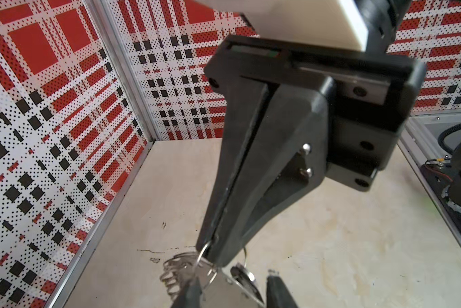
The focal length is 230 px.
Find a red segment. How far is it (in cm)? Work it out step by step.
Position in the image: (29, 39)
Edges: (21, 54), (46, 39)
Size in the image = √((46 − 21)² + (54 − 39)²) = 29 px
Physical size ≈ 5.7 cm
Distance from the camera = focal length × physical size ÷ size in the image = 230 × 5.7 ÷ 29 = 45.2 cm
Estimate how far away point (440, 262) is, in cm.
38.2
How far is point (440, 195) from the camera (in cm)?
45.8
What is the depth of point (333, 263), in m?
0.406
